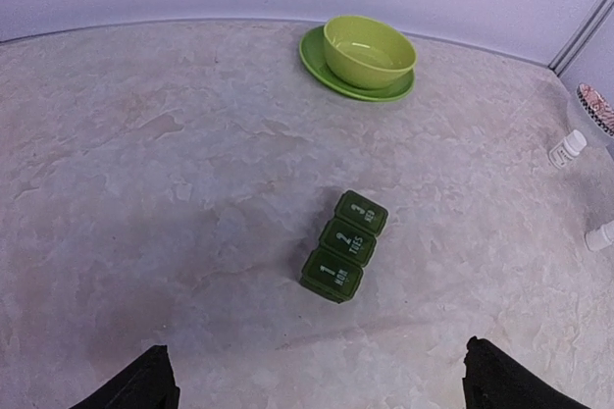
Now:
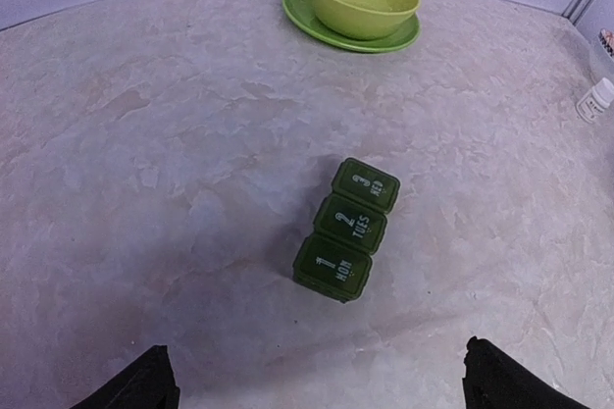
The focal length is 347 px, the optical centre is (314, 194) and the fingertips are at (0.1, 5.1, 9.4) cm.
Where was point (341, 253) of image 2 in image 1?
[340, 264]
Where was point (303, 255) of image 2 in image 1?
[310, 263]
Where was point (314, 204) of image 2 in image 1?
[319, 225]
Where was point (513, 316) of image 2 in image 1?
[476, 327]
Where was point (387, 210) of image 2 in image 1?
[377, 233]
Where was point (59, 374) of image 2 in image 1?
[94, 349]
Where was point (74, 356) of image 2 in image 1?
[110, 335]
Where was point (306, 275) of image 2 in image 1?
[312, 278]
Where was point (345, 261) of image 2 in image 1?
[343, 270]
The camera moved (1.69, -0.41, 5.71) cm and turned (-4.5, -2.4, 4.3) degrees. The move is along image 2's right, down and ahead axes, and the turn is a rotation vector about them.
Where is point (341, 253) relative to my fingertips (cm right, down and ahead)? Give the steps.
Match in image 1: (340, 264)
Lens distortion: small
Corrected for the turn = (340, 264) rotated by (4.5, 2.4, -4.3) degrees = (358, 234)
Parallax in y = 234 - 253 = -19 px
Pixels from centre = 234 - 194 = 40 px
Depth = (focal length * move down - pixels from centre * move ahead) / parallax = (347 * (-0.41) - 40 * 5.71) / (-19) = (-142.27 - 228.4) / (-19) = -370.67 / (-19) = 19.5 cm
Right of the camera = (x - centre x) * depth / focal length = (341 - 314) * 19.5 / 347 = 1.5 cm
Down from the camera = (y - centre y) * depth / focal length = (253 - 194) * 19.5 / 347 = 3.3 cm
From the fingertips = (right, down, depth) - fingertips = (1.5, 3.3, 19.5) - (0.1, 5.1, 9.4) = (1.4, -1.8, 10.1) cm
Would closing now pinch that exact spot? no
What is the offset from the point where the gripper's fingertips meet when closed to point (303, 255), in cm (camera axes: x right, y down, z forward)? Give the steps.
Match in image 1: (310, 263)
Lens distortion: small
Corrected for the turn = (310, 263) rotated by (4.5, 2.4, -4.3) degrees = (329, 235)
Parallax in x = 329 - 303 = 26 px
Pixels from centre = 329 - 314 = 15 px
Depth = (focal length * move right - pixels from centre * move ahead) / parallax = (347 * 1.69 - 15 * 5.71) / 26 = (586.43 - 85.65) / 26 = 500.78 / 26 = 19.3 cm
Right of the camera = (x - centre x) * depth / focal length = (303 - 314) * 19.3 / 347 = -0.6 cm
Down from the camera = (y - centre y) * depth / focal length = (255 - 194) * 19.3 / 347 = 3.4 cm
From the fingertips = (right, down, depth) - fingertips = (-0.6, 3.4, 19.3) - (0.1, 5.1, 9.4) = (-0.7, -1.7, 9.9) cm
Would closing now pinch that exact spot? no
